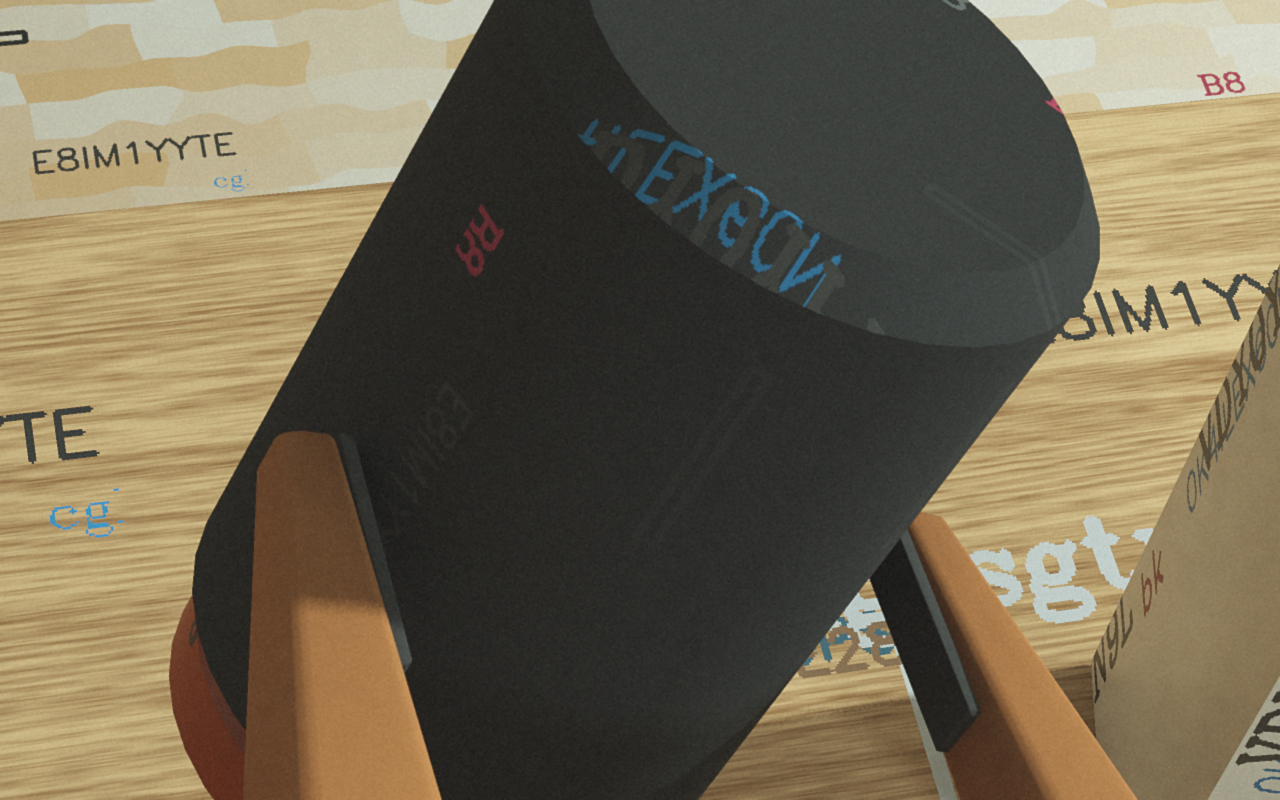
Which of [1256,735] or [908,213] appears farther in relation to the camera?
[1256,735]

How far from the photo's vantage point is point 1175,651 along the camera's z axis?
0.540 meters

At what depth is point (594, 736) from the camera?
0.380m

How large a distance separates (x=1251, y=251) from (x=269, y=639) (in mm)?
379

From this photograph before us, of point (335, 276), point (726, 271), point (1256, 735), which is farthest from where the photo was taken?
point (335, 276)

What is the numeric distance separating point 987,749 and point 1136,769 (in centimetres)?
18.2

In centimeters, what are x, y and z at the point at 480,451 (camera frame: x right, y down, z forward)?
(-1.9, 0.6, 35.7)

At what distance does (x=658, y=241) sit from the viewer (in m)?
0.332

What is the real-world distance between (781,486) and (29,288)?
0.314m

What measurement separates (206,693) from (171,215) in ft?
0.818

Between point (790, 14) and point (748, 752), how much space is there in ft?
0.822

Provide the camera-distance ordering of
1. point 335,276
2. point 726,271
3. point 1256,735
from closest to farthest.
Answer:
point 726,271 → point 1256,735 → point 335,276

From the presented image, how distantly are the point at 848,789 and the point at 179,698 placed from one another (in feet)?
0.650

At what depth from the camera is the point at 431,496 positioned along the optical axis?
14.32 inches

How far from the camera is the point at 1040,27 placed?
5.108ft

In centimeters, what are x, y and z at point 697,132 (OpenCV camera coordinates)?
(0.6, -3.0, 33.4)

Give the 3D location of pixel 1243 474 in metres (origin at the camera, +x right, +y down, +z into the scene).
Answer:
(0.102, 0.013, 0.506)

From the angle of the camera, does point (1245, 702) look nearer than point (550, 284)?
No

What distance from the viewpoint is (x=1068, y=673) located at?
0.603 meters

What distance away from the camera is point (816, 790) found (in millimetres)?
581

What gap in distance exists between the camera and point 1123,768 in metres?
0.570

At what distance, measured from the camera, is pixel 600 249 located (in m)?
0.337
